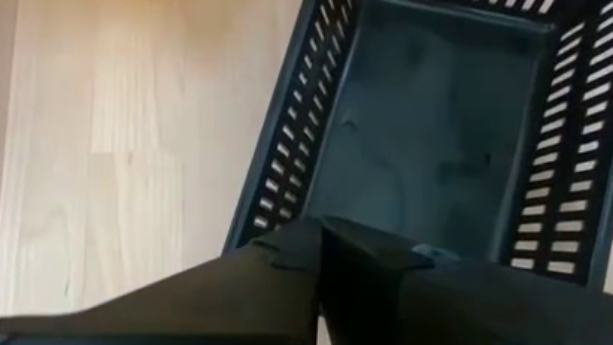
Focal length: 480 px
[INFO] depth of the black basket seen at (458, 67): 9 in
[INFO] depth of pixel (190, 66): 9 in
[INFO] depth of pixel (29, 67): 9 in
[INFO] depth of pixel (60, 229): 9 in
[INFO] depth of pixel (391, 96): 9 in
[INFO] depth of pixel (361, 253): 3 in
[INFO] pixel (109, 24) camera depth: 9 in
